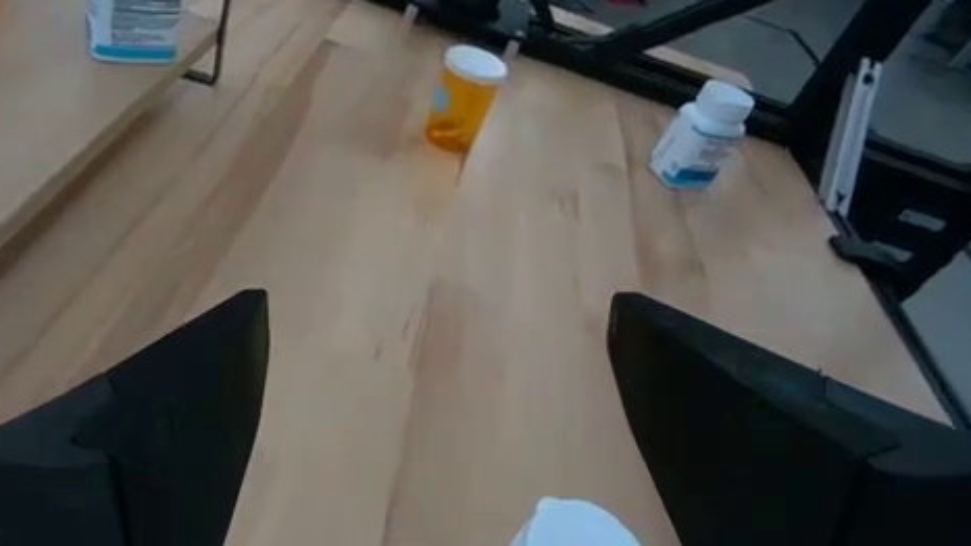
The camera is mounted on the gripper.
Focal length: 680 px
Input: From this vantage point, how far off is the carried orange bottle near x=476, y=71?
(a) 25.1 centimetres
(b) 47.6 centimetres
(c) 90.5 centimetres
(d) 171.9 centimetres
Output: b
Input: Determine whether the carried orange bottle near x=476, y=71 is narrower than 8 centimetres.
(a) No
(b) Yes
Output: b
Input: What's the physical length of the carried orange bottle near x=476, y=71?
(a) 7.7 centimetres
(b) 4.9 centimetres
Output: a
